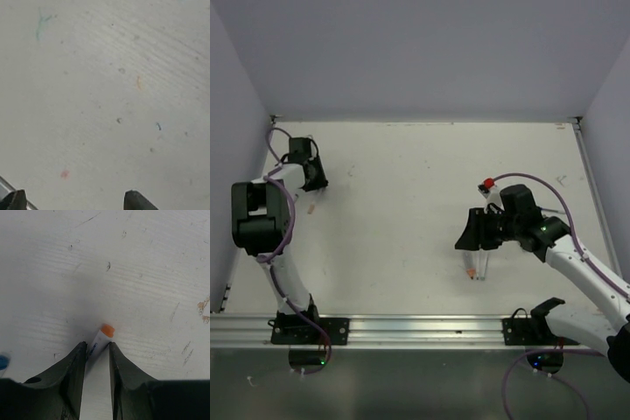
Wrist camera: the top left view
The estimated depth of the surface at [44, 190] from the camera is 34.6 cm.
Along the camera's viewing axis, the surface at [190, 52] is 25.8 cm out.
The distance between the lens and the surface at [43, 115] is 33.4 cm.
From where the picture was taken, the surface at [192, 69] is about 26.0 cm away.
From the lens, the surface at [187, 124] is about 26.6 cm away.
